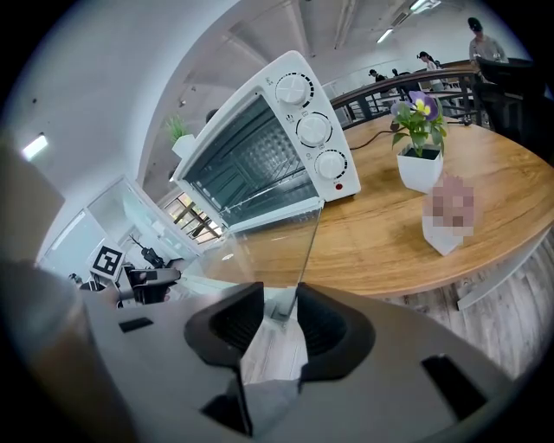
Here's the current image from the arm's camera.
### What distance is the surface at (295, 112) from the camera at? Use centimetres. Tell me briefly.
It's roughly 15.6 centimeters from the lens.

### distance camera the surface at (177, 249)
Use centimetres. Tell me briefly.
I'd estimate 269.6 centimeters.

### From this vantage point, how far off is the surface at (235, 216)? Use centimetres. Tell me briefly.
About 41.8 centimeters from the camera.

### Which is nearest the camera out of the surface at (335, 133) and the surface at (232, 139)? Tell me briefly.
The surface at (335, 133), by the look of it.

### Which one's further back, the surface at (317, 268) or the surface at (340, 286)? Tell me briefly.
the surface at (317, 268)

